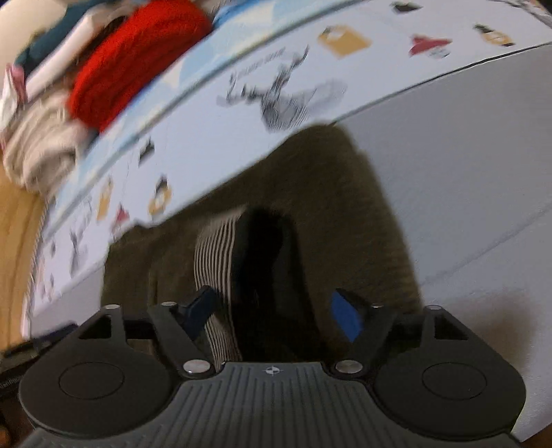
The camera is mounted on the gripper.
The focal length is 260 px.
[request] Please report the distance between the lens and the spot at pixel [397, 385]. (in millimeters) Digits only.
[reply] 47
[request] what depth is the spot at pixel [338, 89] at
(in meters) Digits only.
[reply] 0.287
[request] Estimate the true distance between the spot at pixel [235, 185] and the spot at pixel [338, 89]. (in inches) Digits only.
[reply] 7.7
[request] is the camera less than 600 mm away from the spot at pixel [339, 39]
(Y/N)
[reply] Y
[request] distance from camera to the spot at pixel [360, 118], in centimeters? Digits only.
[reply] 25.2
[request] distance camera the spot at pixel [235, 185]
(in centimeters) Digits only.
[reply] 22.0
